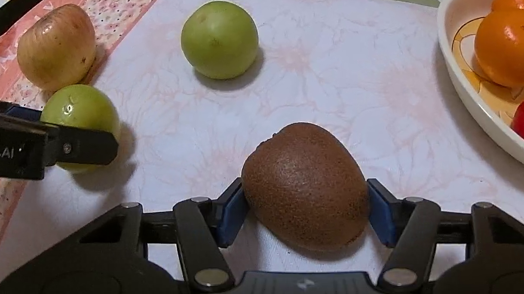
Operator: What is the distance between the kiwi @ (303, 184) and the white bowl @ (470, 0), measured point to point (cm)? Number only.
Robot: 22.1
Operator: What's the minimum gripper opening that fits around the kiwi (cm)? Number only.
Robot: 4.6
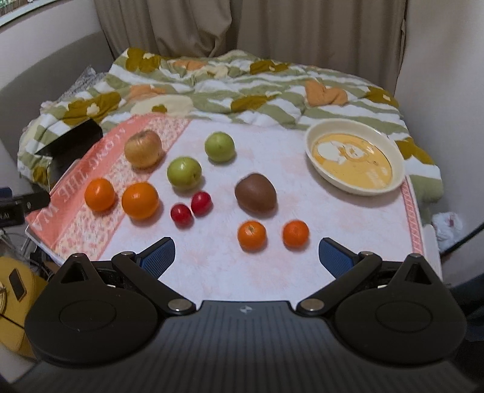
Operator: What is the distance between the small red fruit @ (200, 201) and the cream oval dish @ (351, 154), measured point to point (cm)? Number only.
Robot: 29.0
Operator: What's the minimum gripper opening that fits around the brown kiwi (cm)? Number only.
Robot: 5.4
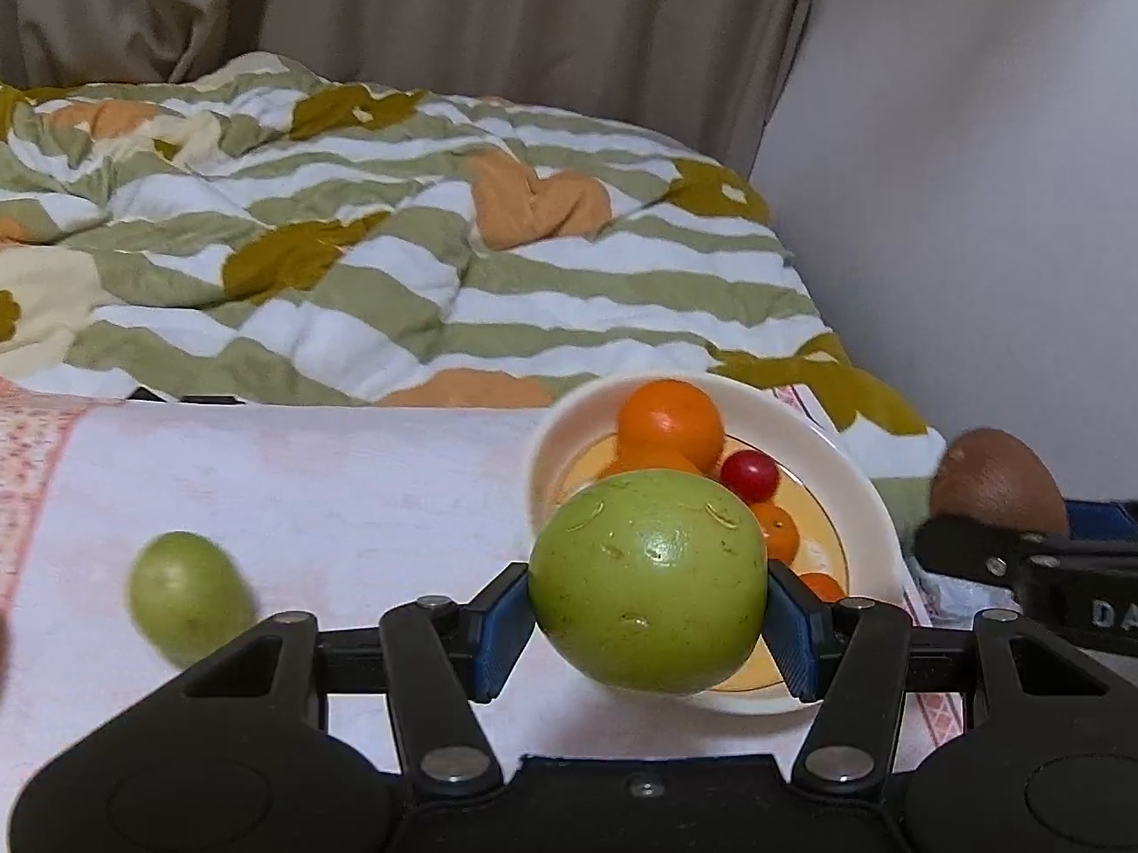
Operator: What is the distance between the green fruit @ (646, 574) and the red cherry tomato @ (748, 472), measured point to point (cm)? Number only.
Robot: 22.2
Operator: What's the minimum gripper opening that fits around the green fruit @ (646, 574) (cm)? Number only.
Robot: 4.9
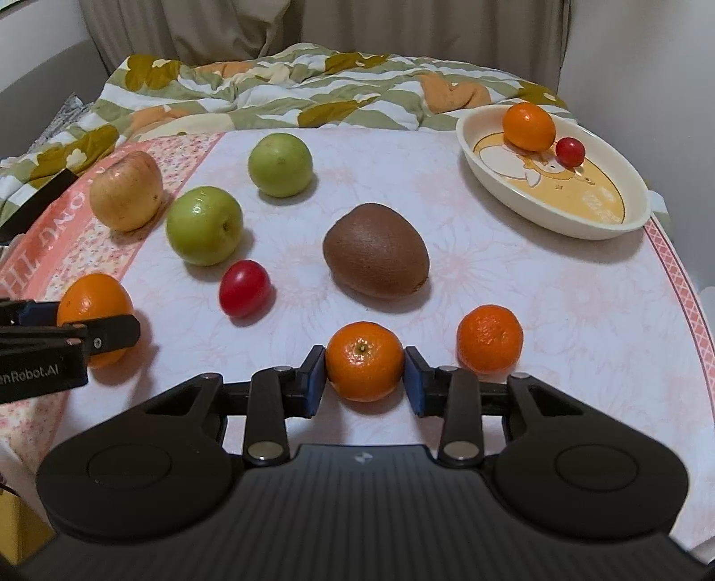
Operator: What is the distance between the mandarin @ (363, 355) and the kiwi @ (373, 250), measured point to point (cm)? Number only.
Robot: 6.8
